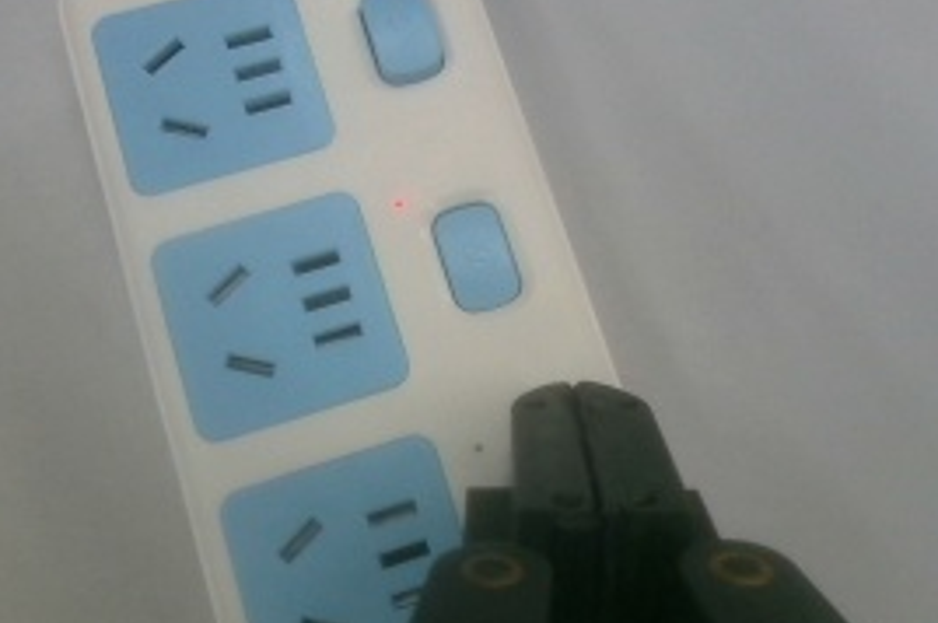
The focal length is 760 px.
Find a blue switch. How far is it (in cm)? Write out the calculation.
Position in the image: (400, 26)
Edge pixels: (372, 42), (435, 21)
Size in pixels = √((435 - 372)² + (42 - 21)²) = 66 px
True size ≈ 1.2 cm
Depth = focal length · true size / size in pixels = 760 · 1.2 / 66 = 13.8 cm
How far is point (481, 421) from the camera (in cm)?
12.1
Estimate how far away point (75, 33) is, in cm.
12.8
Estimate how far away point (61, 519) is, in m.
0.143
